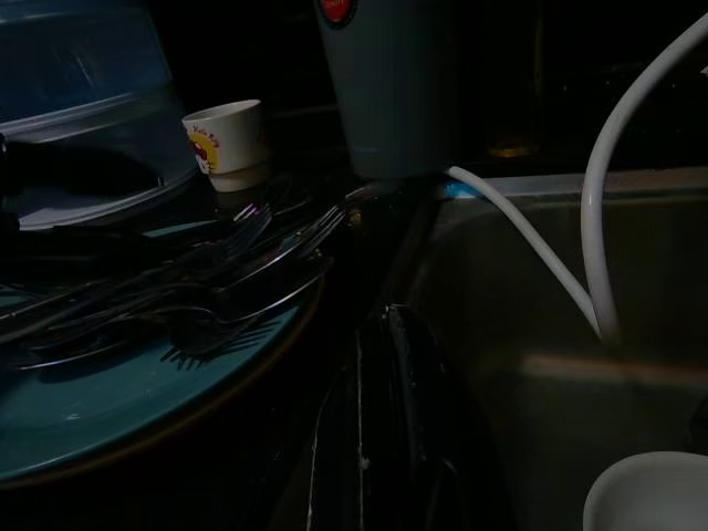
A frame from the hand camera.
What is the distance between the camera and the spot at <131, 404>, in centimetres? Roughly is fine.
It's 19 centimetres away.
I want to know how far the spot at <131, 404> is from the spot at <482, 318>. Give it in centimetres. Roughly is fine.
Around 31 centimetres, point to point.
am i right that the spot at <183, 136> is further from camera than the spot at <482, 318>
Yes.
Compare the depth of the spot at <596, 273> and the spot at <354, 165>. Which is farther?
The spot at <354, 165> is deeper.
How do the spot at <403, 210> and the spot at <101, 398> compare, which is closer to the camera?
The spot at <101, 398> is closest.
